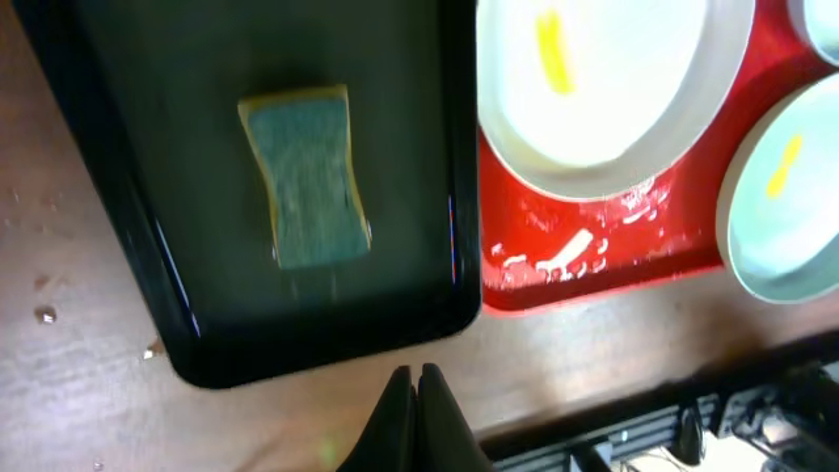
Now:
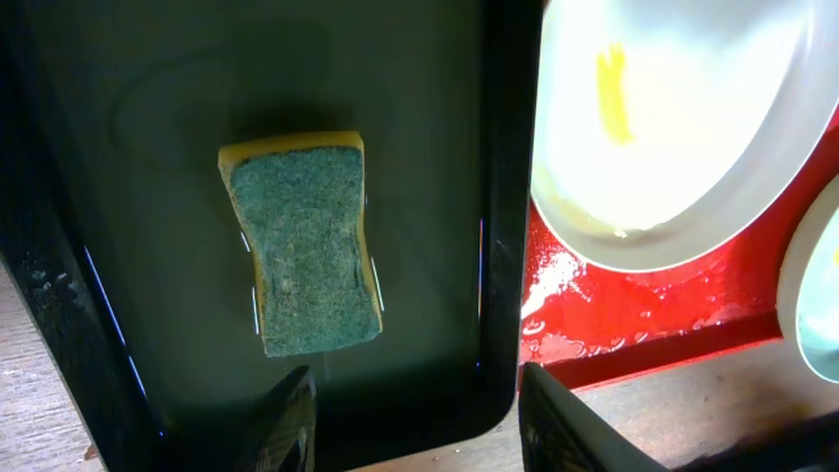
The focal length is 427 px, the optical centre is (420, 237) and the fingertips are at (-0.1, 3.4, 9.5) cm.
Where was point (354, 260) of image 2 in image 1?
[344, 187]
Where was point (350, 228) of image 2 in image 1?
[340, 162]
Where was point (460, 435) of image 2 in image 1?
[434, 336]
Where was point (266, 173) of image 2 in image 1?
[275, 118]
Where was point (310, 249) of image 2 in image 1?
[310, 179]
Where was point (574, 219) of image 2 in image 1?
[531, 159]
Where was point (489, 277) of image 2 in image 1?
[455, 205]
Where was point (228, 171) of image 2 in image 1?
[246, 117]
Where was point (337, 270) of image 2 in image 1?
[331, 195]
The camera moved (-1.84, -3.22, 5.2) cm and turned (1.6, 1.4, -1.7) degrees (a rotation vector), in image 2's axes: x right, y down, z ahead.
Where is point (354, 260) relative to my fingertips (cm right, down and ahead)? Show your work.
Match in image 1: (344, 187)
Lens distortion: small
Without the rotation = (344, 187) rotated by (-1.6, -1.4, 1.7) degrees = (335, 196)
Parallax in y = 196 - 260 = -64 px
Pixels from centre = 196 - 237 = -41 px
Depth = (focal length * move down - pixels from centre * move ahead) / parallax = (427 * (-3.22) - (-41) * 5.2) / (-64) = (-1374.94 - (-213.2)) / (-64) = -1161.74 / (-64) = 18.2 cm
Right of the camera = (x - centre x) * depth / focal length = (354 - 420) * 18.2 / 427 = -2.8 cm
Down from the camera = (y - centre y) * depth / focal length = (260 - 237) * 18.2 / 427 = 1.0 cm
From the fingertips = (right, down, depth) - fingertips = (-2.8, 1.0, 18.2) - (-0.1, 3.4, 9.5) = (-2.7, -2.4, 8.7) cm
Is that point where the fingertips would close? no
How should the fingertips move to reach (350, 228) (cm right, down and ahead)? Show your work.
Match in image 1: (340, 162)
Lens distortion: small
Without the rotation = (340, 162) rotated by (-1.6, -1.4, 1.7) degrees = (332, 171)
Parallax in y = 171 - 228 = -57 px
Pixels from centre = 171 - 237 = -66 px
Depth = (focal length * move down - pixels from centre * move ahead) / parallax = (427 * (-3.22) - (-66) * 5.2) / (-57) = (-1374.94 - (-343.2)) / (-57) = -1031.74 / (-57) = 18.1 cm
Right of the camera = (x - centre x) * depth / focal length = (350 - 420) * 18.1 / 427 = -3.0 cm
Down from the camera = (y - centre y) * depth / focal length = (228 - 237) * 18.1 / 427 = -0.4 cm
From the fingertips = (right, down, depth) - fingertips = (-3.0, -0.4, 18.1) - (-0.1, 3.4, 9.5) = (-2.9, -3.8, 8.6) cm
Is that point where the fingertips would close? no
